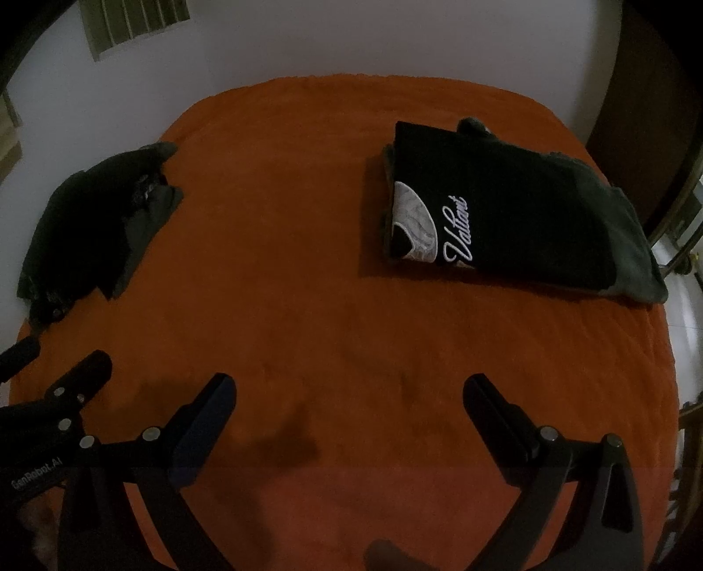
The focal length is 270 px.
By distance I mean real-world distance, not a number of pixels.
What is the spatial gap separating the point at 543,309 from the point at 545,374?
0.259 feet

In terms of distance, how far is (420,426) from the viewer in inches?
8.46

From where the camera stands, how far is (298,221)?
343 millimetres

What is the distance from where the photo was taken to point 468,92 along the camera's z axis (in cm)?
58.4

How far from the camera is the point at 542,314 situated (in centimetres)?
25.7

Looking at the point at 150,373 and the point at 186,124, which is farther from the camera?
the point at 186,124

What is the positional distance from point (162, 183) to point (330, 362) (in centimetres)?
44.3

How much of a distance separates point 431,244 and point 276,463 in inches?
9.92

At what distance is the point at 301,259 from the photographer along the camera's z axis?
0.311 metres

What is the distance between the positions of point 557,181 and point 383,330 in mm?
329

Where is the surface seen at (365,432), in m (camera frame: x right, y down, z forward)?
(0.014, 0.119, 0.216)

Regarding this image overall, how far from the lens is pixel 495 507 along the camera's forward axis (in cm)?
16.5

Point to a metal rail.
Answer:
(684, 252)

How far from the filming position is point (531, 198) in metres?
0.272

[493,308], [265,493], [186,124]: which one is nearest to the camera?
[265,493]

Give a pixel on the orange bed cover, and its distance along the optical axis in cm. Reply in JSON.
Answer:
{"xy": [298, 272], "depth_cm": 30.2}

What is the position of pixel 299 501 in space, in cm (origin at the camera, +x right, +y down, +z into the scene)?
(-4.5, 18.1, 18.5)

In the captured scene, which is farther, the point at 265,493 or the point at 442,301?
the point at 442,301

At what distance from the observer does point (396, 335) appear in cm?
25.9
